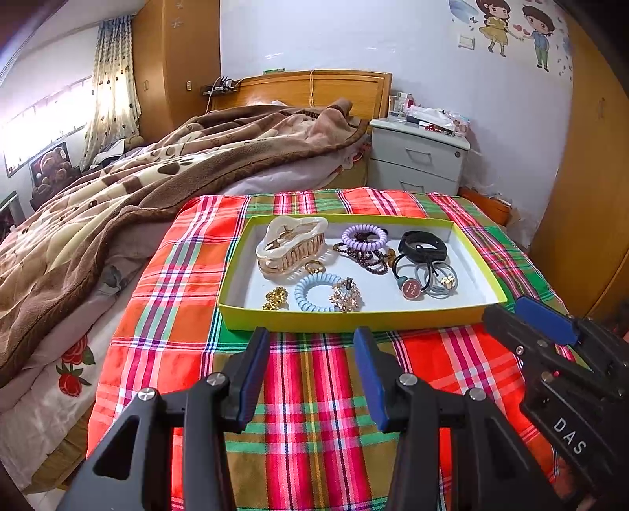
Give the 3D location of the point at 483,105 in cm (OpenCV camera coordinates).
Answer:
(91.1, -86.6, 79.8)

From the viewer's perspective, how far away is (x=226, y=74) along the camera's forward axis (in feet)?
4.79

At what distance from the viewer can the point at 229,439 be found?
0.14 m

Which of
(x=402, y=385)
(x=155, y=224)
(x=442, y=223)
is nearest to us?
(x=402, y=385)

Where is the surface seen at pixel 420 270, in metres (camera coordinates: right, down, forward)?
(0.128, 0.000, 0.263)

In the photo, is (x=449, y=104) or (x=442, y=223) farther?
(x=449, y=104)

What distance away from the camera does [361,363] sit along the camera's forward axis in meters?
0.10

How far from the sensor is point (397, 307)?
225 mm

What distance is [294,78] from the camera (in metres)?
1.18

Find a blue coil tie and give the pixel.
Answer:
(315, 293)

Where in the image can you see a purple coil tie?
(364, 237)

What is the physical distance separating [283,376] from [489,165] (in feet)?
4.62

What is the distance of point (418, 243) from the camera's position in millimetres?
305

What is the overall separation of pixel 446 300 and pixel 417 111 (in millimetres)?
1031

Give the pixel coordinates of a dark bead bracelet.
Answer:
(366, 260)

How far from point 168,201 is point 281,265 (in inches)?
14.77

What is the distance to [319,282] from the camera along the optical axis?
0.809ft

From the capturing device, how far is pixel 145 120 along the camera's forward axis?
60.14 inches

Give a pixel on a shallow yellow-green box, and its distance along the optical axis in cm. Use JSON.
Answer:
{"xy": [354, 318], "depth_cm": 18.8}

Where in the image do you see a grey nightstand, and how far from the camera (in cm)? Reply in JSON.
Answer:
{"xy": [419, 157], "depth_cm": 79.6}

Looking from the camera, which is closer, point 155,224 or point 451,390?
point 451,390

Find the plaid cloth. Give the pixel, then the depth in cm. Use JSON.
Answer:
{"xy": [315, 393], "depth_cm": 16.6}

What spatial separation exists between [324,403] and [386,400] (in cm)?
10.8
